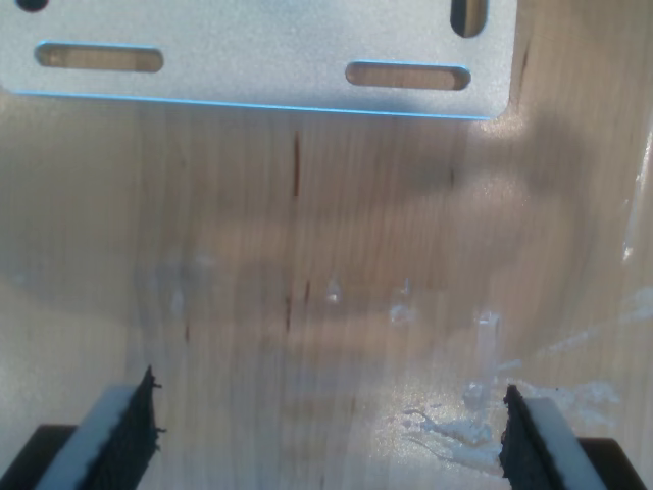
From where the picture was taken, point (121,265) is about 168 millimetres away.
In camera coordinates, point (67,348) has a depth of 172 millimetres.
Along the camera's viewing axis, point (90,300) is 169 millimetres out.
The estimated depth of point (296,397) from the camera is 177 millimetres.
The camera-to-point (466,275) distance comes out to 172 millimetres.
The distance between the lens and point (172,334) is 172 millimetres.
